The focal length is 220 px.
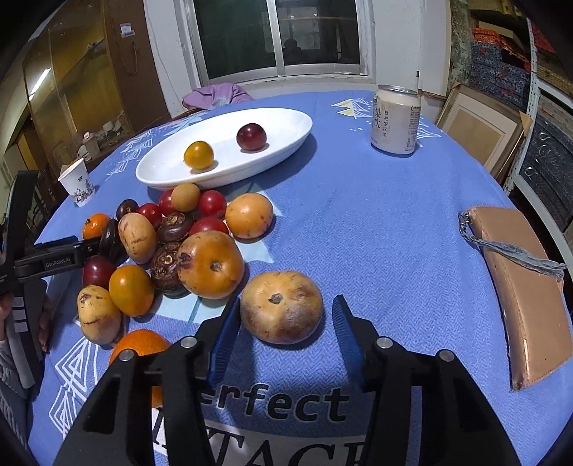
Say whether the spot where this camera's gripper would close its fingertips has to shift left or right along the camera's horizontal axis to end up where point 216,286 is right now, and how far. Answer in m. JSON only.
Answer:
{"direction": "left", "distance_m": 0.044}

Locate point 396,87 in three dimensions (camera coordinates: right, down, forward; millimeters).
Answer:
(141, -203, 205)

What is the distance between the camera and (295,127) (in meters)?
0.29

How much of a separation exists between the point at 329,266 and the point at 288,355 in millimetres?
67

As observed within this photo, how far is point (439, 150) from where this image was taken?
9.75 inches

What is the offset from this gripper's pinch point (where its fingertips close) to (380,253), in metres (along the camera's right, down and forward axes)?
(0.066, -0.030, 0.023)

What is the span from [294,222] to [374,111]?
7.60 inches

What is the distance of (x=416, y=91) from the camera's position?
97.0cm

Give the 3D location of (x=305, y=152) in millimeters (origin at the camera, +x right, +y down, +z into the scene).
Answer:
(22, -121, 270)

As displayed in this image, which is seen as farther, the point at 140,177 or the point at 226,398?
the point at 140,177

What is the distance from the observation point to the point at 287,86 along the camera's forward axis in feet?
3.63

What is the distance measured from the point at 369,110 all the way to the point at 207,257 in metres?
0.45

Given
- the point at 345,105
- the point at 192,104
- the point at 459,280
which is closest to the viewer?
the point at 459,280

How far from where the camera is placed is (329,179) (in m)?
0.22

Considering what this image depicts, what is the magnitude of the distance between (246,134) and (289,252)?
177 mm

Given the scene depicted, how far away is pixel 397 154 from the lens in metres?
0.25

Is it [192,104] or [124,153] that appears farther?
[192,104]

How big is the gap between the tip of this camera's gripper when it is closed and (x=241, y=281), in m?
0.04

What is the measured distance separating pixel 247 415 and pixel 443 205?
0.768ft

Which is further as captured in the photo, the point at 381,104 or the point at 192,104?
the point at 192,104

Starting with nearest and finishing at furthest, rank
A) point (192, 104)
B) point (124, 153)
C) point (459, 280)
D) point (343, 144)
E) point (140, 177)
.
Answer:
1. point (459, 280)
2. point (140, 177)
3. point (343, 144)
4. point (124, 153)
5. point (192, 104)

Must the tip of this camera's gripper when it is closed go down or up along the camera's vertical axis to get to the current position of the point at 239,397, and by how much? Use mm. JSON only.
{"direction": "down", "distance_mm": 48}

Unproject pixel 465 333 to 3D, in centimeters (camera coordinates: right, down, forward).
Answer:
(11.6, 5.8, 10.1)

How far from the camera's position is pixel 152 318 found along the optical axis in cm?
13.7

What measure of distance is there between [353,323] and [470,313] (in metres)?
0.10

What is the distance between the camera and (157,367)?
63mm

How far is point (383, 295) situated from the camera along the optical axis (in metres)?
0.13
